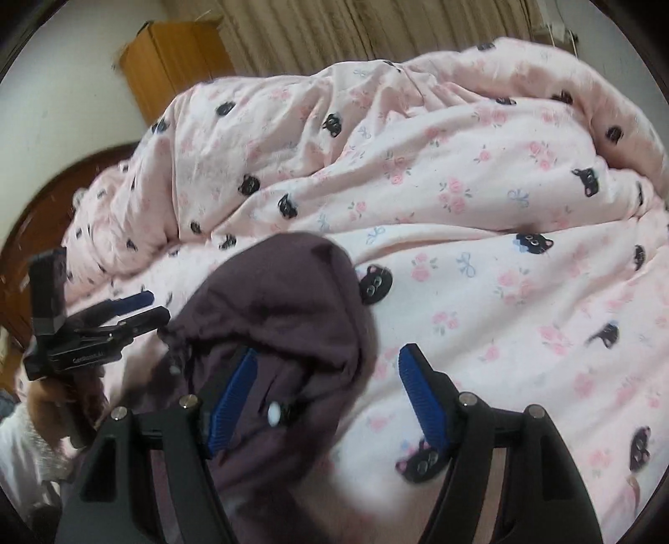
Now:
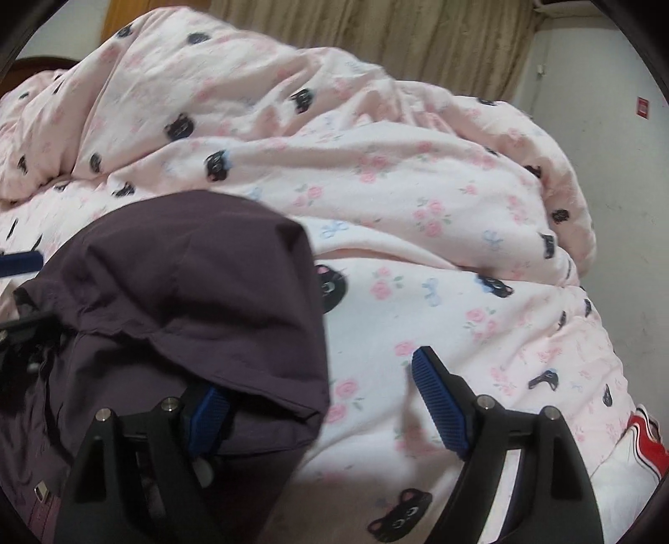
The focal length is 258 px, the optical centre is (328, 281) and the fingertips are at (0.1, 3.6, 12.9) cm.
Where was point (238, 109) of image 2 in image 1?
[286, 154]
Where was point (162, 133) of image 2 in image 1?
[237, 193]
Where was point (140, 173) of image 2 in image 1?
[235, 226]
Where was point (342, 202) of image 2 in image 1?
[382, 207]
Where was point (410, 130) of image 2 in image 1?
[418, 121]
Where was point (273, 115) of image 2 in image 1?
[315, 148]
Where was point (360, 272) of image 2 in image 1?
[401, 263]
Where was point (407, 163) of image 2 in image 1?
[424, 153]
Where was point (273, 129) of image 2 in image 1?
[321, 158]
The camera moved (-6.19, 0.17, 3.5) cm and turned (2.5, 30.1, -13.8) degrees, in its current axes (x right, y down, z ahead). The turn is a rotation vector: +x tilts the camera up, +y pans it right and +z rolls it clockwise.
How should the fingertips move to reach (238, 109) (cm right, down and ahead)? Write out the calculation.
Same point in image 1: (286, 154)
Lens distortion: too large to triangulate
Estimated depth ≈ 19.9 cm
Right of the camera ≈ -8.8 cm
Down from the camera ≈ -16.8 cm
Offset = (right, down, depth) - fingertips = (-8.8, -16.8, 19.9) - (0.1, 3.6, 12.9) = (-8.9, -20.4, 7.0) cm
Would closing now pinch that exact spot? no
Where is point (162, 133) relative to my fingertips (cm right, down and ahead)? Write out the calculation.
Same point in image 1: (237, 193)
Lens distortion: too large to triangulate
Estimated depth ≈ 18.1 cm
Right of the camera ≈ -16.1 cm
Down from the camera ≈ -14.4 cm
Offset = (right, down, depth) - fingertips = (-16.1, -14.4, 18.1) - (0.1, 3.6, 12.9) = (-16.2, -18.0, 5.2) cm
Would closing now pinch that exact spot? no
